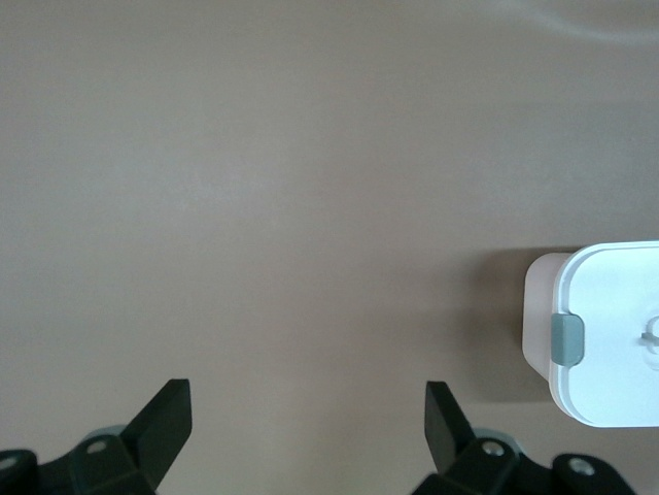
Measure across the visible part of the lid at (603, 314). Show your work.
True span ≈ 23.6 cm
Edge pixels: (603, 244), (603, 426)
Span in the image = 426 - 244 = 182 px
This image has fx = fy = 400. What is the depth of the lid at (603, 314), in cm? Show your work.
Distance from the camera = focal length * true span / span in the image = 400 * 23.6 / 182 = 51.9 cm
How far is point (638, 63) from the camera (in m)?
0.63
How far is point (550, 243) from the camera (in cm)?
65.0
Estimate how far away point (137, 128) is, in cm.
62.3
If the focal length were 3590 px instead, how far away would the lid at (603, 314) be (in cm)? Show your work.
Distance from the camera = focal length * true span / span in the image = 3590 * 23.6 / 182 = 465.5 cm
